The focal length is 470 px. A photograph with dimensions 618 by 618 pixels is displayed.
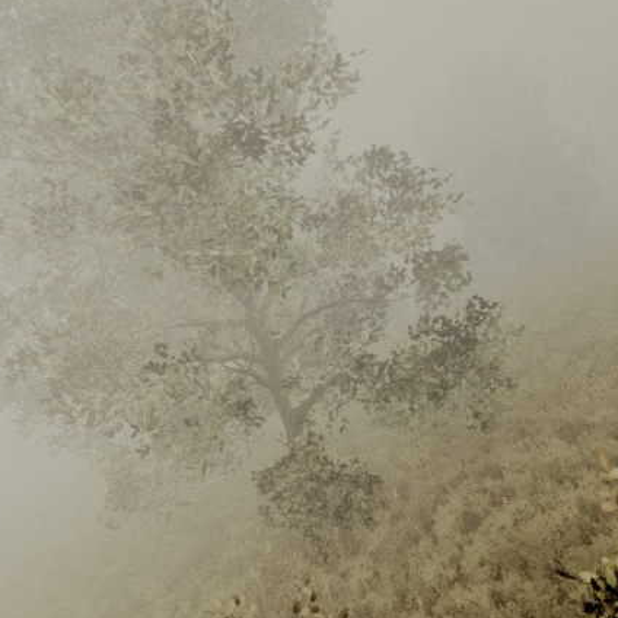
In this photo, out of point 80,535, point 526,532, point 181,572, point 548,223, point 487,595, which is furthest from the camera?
point 548,223

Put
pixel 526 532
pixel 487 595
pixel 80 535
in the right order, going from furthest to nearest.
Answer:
pixel 80 535, pixel 526 532, pixel 487 595

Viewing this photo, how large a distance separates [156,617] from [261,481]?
3689mm

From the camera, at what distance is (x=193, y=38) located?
6.97m

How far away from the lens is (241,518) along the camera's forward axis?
14.9 m

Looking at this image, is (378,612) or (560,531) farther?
(378,612)

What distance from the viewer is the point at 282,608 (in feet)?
32.4

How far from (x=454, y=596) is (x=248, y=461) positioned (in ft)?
45.3

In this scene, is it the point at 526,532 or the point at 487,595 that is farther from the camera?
the point at 526,532

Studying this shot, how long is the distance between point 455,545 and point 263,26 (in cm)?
1254

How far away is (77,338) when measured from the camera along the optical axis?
10.7 metres

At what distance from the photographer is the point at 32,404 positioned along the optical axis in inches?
737

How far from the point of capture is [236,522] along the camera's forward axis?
14.5m

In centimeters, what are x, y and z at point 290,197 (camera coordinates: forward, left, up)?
(917, 36, 227)

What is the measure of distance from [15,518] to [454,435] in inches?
1229

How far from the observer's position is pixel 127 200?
10.7 metres

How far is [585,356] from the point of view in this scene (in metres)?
14.3

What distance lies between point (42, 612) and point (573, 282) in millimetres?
24814

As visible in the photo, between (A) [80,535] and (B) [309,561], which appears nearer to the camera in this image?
(B) [309,561]
